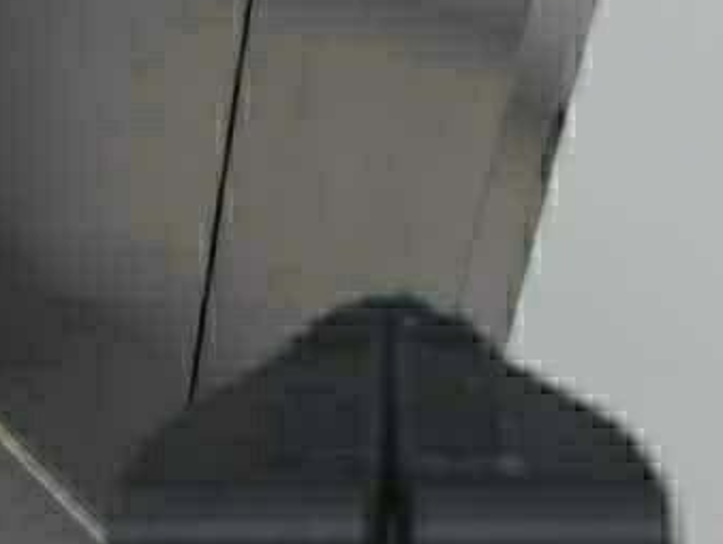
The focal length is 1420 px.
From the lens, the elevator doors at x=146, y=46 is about 161.9cm away.
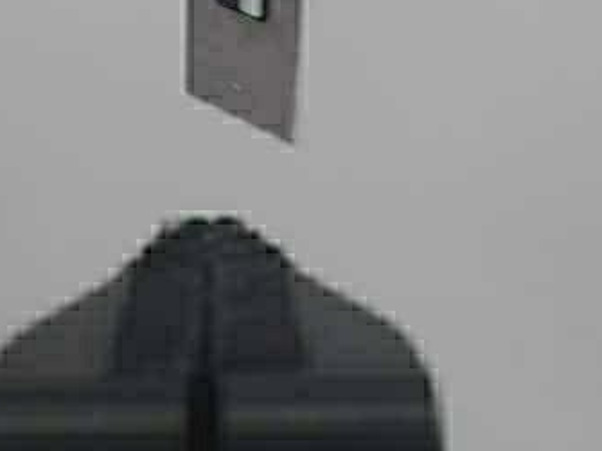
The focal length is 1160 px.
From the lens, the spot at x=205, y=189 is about 86.3cm away.
